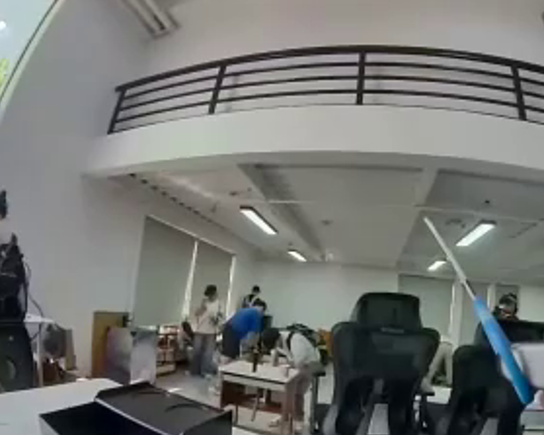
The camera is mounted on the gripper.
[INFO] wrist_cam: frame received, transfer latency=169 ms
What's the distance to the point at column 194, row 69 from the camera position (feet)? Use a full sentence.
Looking through the camera, the point at column 194, row 69 is about 11.9 feet away.

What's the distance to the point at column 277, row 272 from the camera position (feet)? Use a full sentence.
The point at column 277, row 272 lies at roughly 18.7 feet from the camera.

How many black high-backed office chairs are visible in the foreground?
There are two black high-backed office chairs in the foreground.

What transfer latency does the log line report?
The log line reports a transfer latency of 169 ms.

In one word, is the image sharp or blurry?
Blurry

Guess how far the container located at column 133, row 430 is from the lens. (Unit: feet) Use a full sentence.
The container located at column 133, row 430 is at a depth of 1.4 feet.

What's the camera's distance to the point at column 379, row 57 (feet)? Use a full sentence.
The photo places the point at column 379, row 57 at a depth of 9.5 feet.

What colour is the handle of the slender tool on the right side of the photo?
Bright blue

